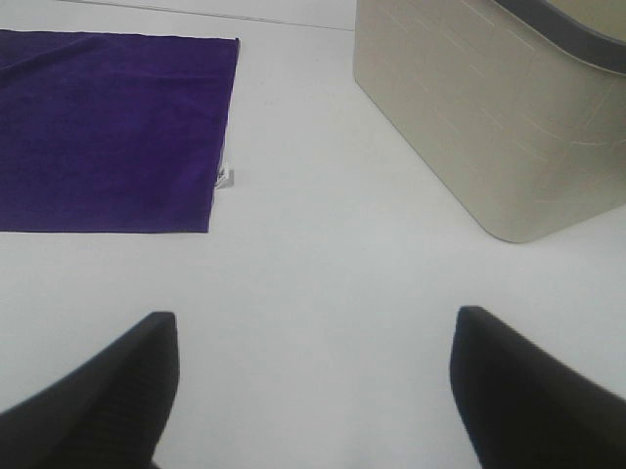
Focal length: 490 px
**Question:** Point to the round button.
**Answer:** I don't see any round button in this image.

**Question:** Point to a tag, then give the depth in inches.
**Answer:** column 225, row 178, 19.0 in

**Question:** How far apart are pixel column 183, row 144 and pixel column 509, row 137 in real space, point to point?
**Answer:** 12.4 in.

